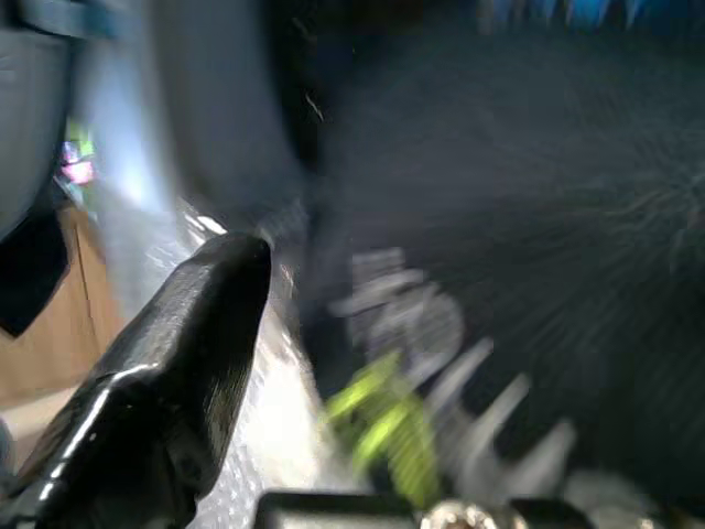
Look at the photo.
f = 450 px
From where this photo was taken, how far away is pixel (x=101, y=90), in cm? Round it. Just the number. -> 24
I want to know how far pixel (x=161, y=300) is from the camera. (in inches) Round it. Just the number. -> 3
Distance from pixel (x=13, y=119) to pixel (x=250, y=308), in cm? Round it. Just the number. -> 24
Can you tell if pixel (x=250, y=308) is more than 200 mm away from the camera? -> No.
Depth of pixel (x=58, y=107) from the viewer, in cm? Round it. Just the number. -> 25
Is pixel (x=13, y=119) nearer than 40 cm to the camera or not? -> Yes.
